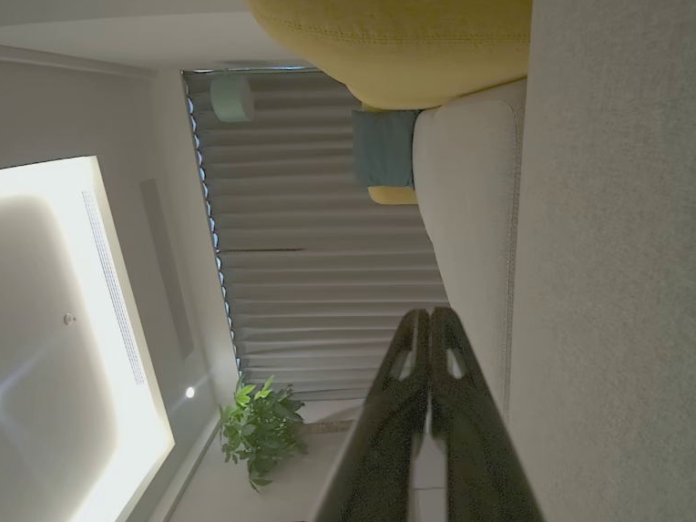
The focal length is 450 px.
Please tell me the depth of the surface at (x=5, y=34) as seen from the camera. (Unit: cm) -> Around 204.0 cm
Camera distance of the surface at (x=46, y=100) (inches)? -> Around 112.4 in
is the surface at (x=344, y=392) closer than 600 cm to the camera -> Yes
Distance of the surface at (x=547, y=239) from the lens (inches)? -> Around 11.6 in
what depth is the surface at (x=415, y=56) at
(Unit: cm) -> Around 53.9 cm
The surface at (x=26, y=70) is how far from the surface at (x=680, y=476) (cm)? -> Around 333.6 cm
